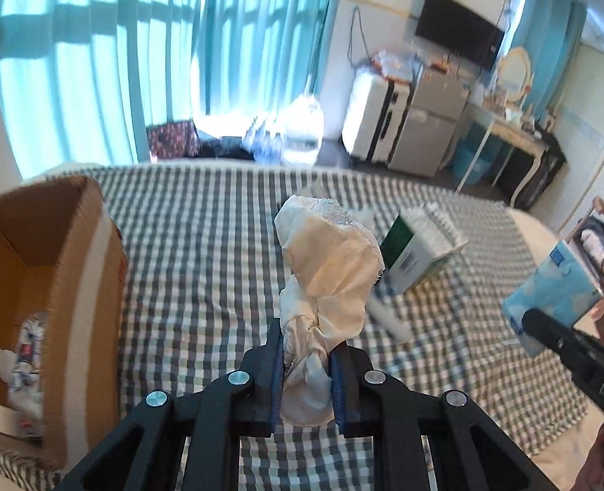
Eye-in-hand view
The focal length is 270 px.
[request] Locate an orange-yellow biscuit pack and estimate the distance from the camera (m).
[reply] I don't see the orange-yellow biscuit pack anywhere in the frame.
[request] At which pixel can you see an open cardboard box, and how far away, in m?
[reply] (78, 274), 0.163m
[request] How far is point (323, 365) from me, looking through this camera?
[reply] 0.091m from the camera.
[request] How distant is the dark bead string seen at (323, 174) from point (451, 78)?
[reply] I don't see the dark bead string anywhere in the frame.
[request] how far is it point (132, 324) to point (389, 266)
[reply] Estimated: 0.334m.
